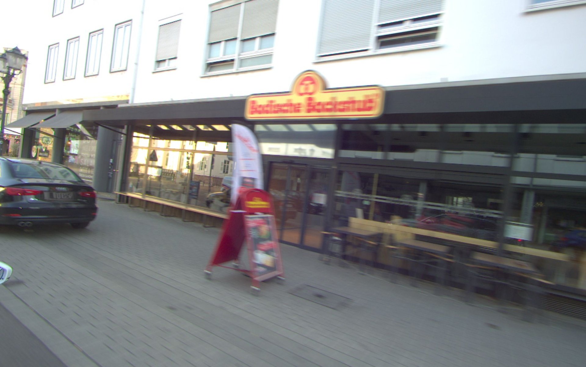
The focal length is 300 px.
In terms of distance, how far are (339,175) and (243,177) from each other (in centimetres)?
267

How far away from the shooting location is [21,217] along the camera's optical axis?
5298 mm

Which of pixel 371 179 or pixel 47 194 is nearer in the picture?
pixel 47 194

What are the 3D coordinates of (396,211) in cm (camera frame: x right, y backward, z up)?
(379, -1112, -71)

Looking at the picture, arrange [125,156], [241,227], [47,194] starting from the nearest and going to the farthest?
[241,227], [47,194], [125,156]

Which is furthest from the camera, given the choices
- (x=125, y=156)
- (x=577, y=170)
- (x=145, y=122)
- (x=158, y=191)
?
(x=577, y=170)

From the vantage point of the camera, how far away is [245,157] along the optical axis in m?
5.33

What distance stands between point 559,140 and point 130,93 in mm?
13530

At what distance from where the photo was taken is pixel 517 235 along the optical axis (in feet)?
17.4

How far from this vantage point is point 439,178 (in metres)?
6.01

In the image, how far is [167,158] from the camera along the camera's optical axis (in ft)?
43.8

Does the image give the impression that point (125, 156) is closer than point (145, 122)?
No

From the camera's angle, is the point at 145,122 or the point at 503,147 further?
the point at 145,122

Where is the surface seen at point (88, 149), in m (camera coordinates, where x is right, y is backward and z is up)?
(-9.90, -14.44, 1.93)

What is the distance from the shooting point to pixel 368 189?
9.22 m

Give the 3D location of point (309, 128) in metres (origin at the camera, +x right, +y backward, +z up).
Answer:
(0.39, -7.53, 1.52)

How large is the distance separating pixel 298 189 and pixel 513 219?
22.3 feet

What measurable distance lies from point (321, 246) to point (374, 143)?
11.4 ft

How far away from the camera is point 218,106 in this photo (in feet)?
23.0

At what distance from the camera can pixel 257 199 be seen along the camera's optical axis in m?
4.57

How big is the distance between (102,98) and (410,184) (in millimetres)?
13072

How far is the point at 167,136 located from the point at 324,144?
8.66 meters

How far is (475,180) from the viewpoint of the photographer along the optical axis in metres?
5.65
